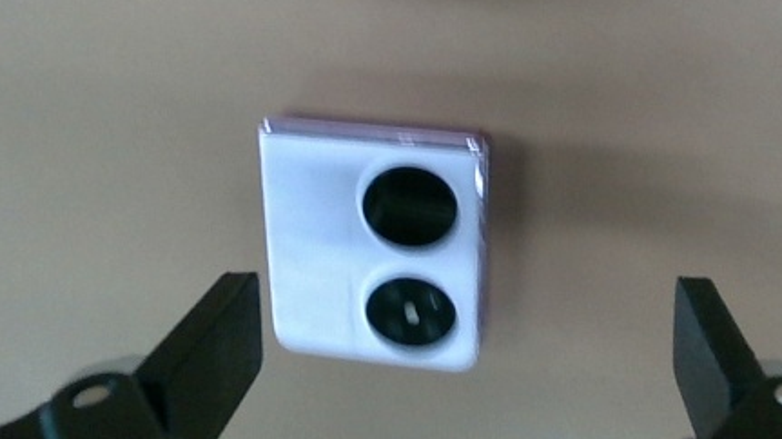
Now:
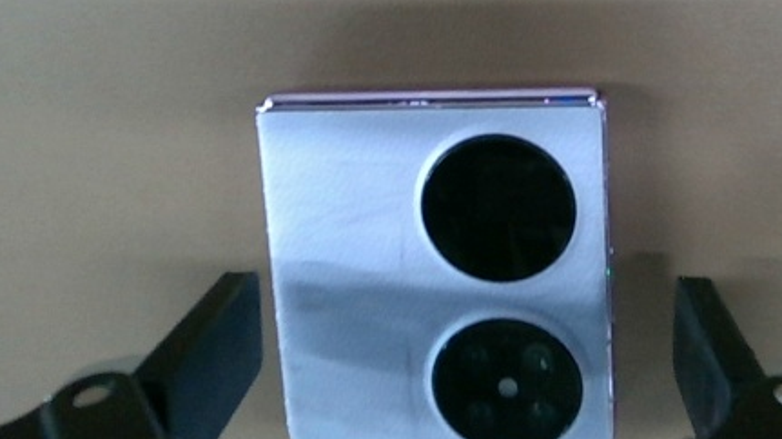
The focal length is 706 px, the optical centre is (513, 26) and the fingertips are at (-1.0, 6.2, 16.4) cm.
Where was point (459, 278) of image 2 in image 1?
[383, 248]
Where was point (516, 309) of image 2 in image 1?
[418, 269]
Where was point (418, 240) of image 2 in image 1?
[359, 223]
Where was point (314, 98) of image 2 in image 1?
[297, 127]
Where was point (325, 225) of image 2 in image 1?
[301, 210]
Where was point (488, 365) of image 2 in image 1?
[399, 300]
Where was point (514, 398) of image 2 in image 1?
[414, 320]
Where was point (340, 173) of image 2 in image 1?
[310, 178]
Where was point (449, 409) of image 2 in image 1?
[374, 324]
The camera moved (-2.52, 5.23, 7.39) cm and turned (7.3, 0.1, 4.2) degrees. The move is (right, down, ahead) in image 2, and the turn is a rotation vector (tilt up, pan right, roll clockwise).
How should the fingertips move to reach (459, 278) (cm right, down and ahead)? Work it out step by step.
In image 1: (383, 248)
Lens distortion: small
Without the rotation = (383, 248) rotated by (-7.3, -0.1, -4.2) degrees = (396, 361)
Parallax in y = 361 - 278 = 83 px
Pixels from centre = 361 - 26 = 335 px
Depth = (focal length × move down - pixels from centre × move ahead) / parallax = (706 × 5.23 - 335 × 7.39) / 83 = (3692.38 - 2475.65) / 83 = 1216.73 / 83 = 14.7 cm
Right of the camera = (x - centre x) × depth / focal length = (459 - 513) × 14.7 / 706 = -1.1 cm
Down from the camera = (y - centre y) × depth / focal length = (278 - 26) × 14.7 / 706 = 5.2 cm
Offset = (right, down, depth) - fingertips = (-1.1, 5.2, 14.7) - (-1.0, 6.2, 16.4) = (-0.1, -1.0, -1.7) cm
Between the fingers? maybe
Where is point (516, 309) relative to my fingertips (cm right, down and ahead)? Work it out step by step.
In image 1: (418, 269)
Lens distortion: small
Without the rotation = (418, 269) rotated by (-7.3, -0.1, -4.2) degrees = (434, 382)
Parallax in x = 434 - 516 = -82 px
Pixels from centre = 434 - 513 = -79 px
Depth = (focal length × move right - pixels from centre × move ahead) / parallax = (706 × (-2.52) - (-79) × 7.39) / (-82) = (-1779.12 - (-583.81)) / (-82) = -1195.31 / (-82) = 14.6 cm
Right of the camera = (x - centre x) × depth / focal length = (516 - 513) × 14.6 / 706 = 0.1 cm
Down from the camera = (y - centre y) × depth / focal length = (309 - 26) × 14.6 / 706 = 5.9 cm
Offset = (right, down, depth) - fingertips = (0.1, 5.9, 14.6) - (-1.0, 6.2, 16.4) = (1.1, -0.3, -1.8) cm
Between the fingers? yes
